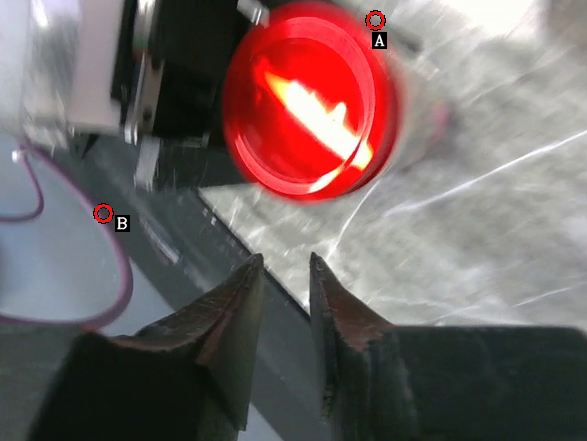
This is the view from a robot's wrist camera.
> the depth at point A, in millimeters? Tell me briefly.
217 mm or so.
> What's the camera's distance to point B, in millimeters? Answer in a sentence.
The camera is 400 mm from point B.
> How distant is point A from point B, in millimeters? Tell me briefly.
Looks like 333 mm.
